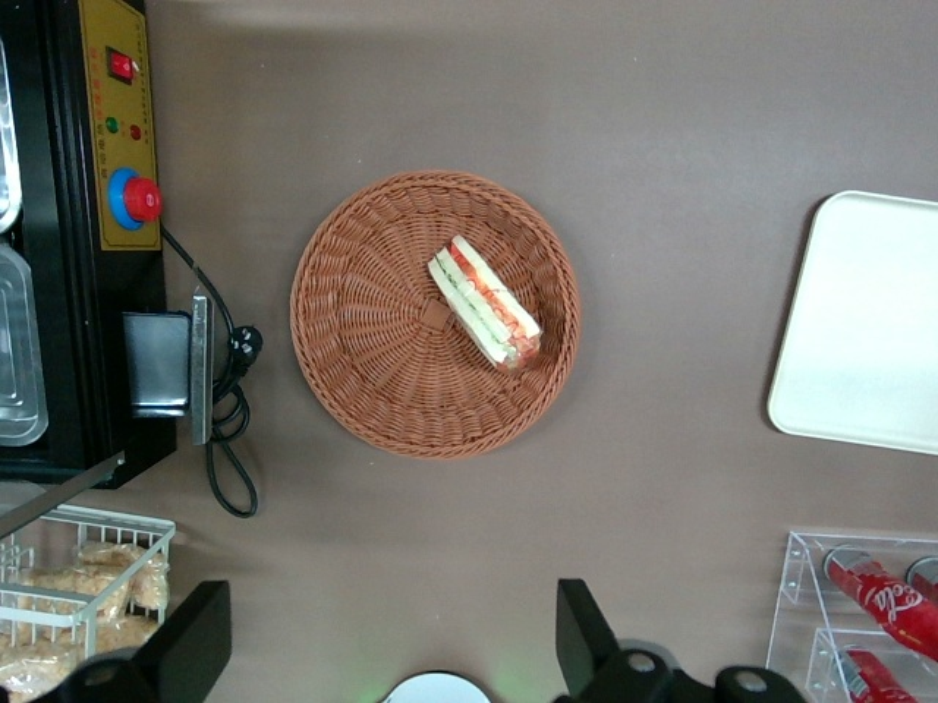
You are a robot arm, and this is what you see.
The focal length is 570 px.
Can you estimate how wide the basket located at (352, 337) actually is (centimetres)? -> 29 centimetres
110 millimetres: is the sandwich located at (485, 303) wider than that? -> nope
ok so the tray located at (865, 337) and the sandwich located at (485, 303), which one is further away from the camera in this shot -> the tray
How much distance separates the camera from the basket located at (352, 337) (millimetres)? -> 614 millimetres
